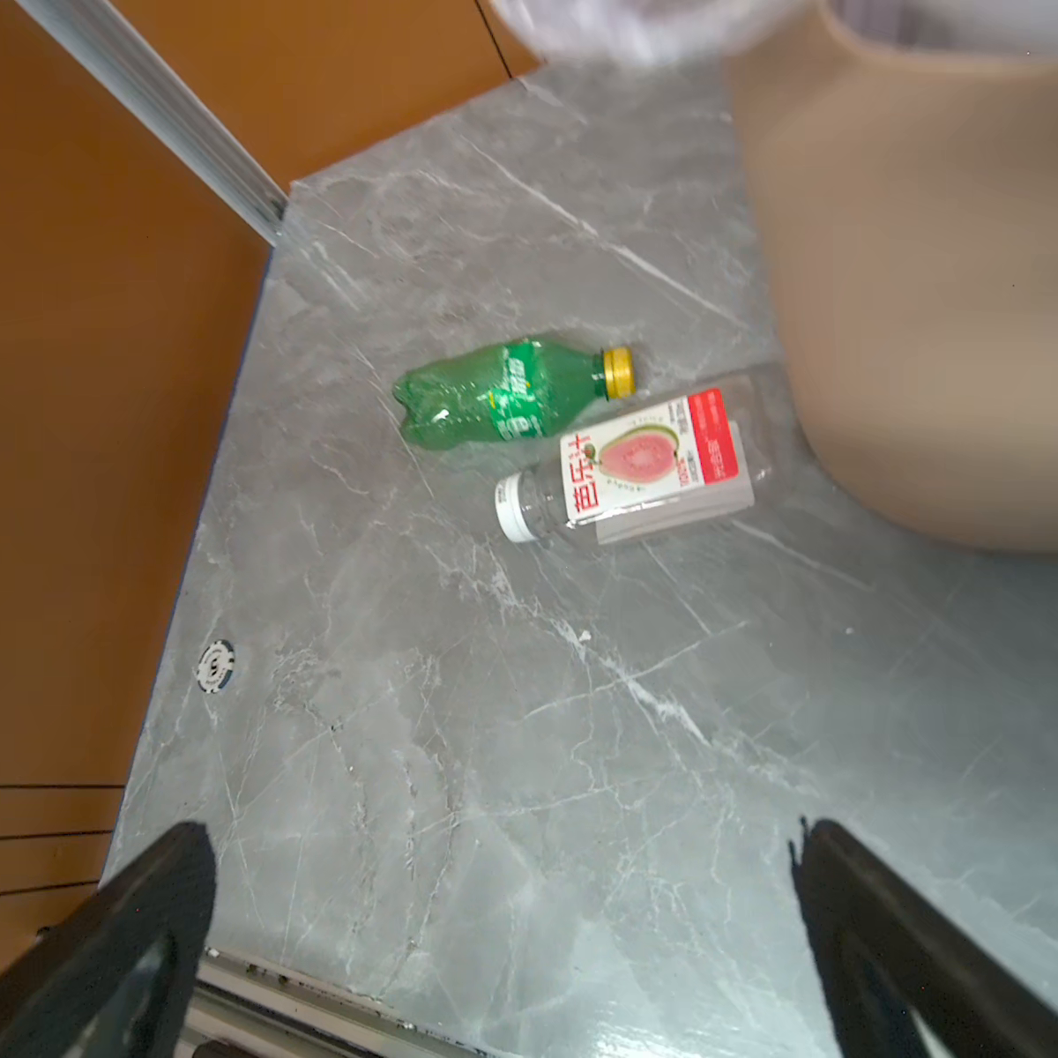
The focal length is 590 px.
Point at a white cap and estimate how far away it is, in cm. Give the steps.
Pixel: (508, 497)
Opposite edges: (504, 478), (521, 542)
Apparent size = sqrt((521 - 504)**2 + (542 - 478)**2) = 66 px
Real size ~ 3.8 cm
Distance from the camera = focal length * real size / apparent size = 590 * 3.8 / 66 = 34.0 cm
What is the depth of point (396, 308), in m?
0.543
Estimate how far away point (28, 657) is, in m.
0.486
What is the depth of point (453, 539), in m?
0.424
